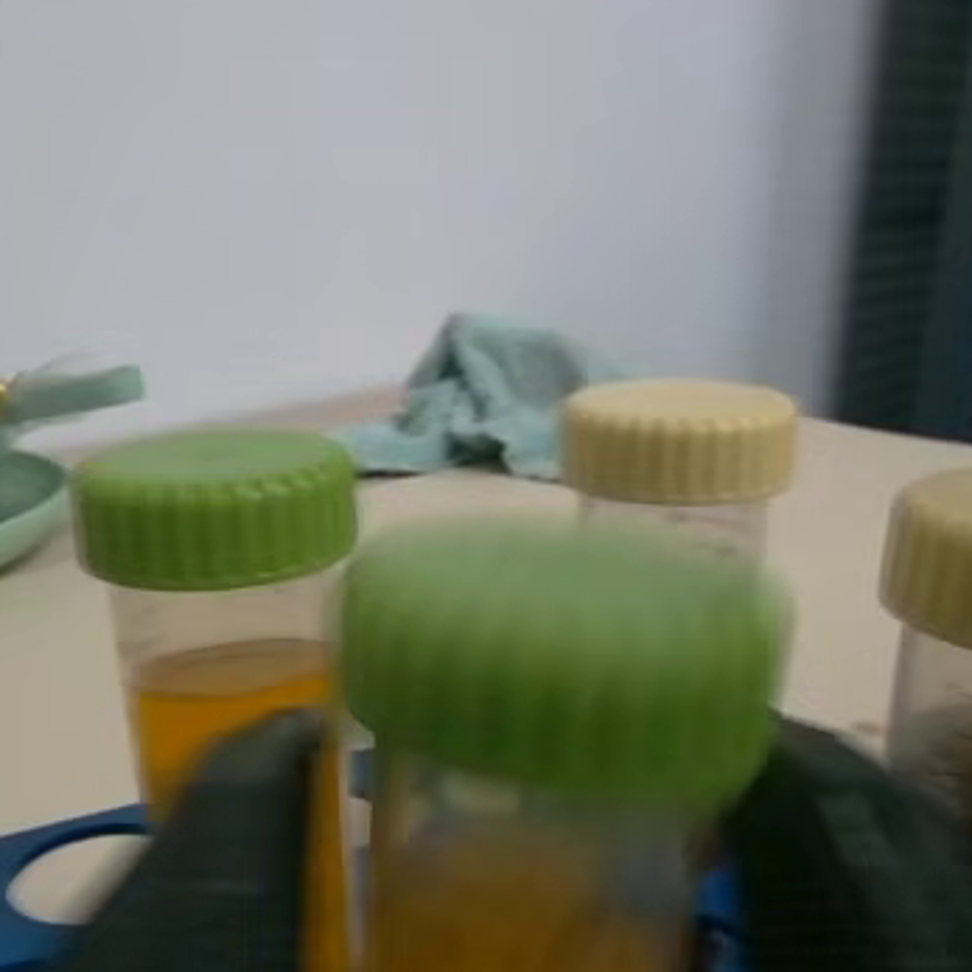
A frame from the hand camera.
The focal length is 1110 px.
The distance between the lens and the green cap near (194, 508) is 12 cm.
